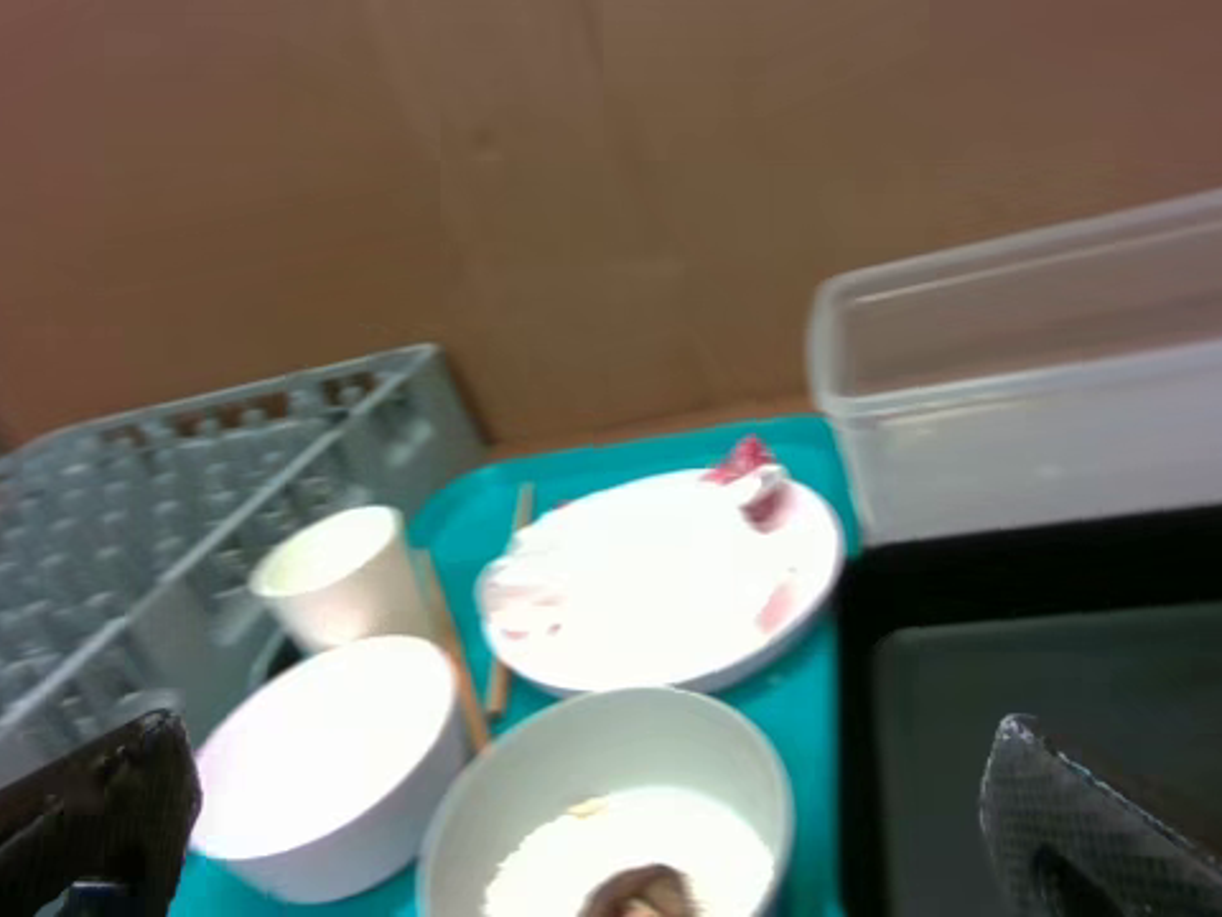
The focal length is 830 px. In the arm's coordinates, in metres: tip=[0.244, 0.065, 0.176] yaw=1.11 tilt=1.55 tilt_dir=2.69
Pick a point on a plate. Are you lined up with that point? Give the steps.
Plate: pixel (655, 584)
Where the gripper would land if it went straight down: below the picture
Offset right in the picture: about -0.021 m
Offset up in the picture: about 0.302 m
Picture right, in the arm's axes = (cos(yaw), sin(yaw)) = (cos(1.11), sin(1.11)) = (0.445, 0.896)
Picture up, in the arm's axes = (-sin(yaw), cos(yaw)) = (-0.896, 0.445)
Move = offset right * picture right + offset up * picture up = -0.021 * (0.445, 0.896) + 0.302 * (-0.896, 0.445) = (-0.280, 0.116) m
Target = tip + move = (0.244, 0.065) + (-0.280, 0.116) = (-0.036, 0.181) m
Distance to move = sqrt((-0.280)^2 + 0.116^2) = 0.303 m
Lined up (within 0.02 m)? 0.303 >= 0.02, so no
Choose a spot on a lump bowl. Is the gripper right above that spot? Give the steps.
Lump bowl: pixel (607, 816)
Where the gripper would land if it went straight down: below the picture
Offset right in the picture: about -0.049 m
Offset up in the picture: about 0.151 m
Picture right, in the arm's axes = (cos(yaw), sin(yaw)) = (cos(1.11), sin(1.11)) = (0.445, 0.896)
Picture up, in the arm's axes = (-sin(yaw), cos(yaw)) = (-0.896, 0.445)
Move = offset right * picture right + offset up * picture up = -0.049 * (0.445, 0.896) + 0.151 * (-0.896, 0.445) = (-0.157, 0.023) m
Target = tip + move = (0.244, 0.065) + (-0.157, 0.023) = (0.087, 0.088) m
Distance to move = sqrt((-0.157)^2 + 0.023^2) = 0.159 m
Lined up (within 0.02 m)? 0.159 >= 0.02, so no
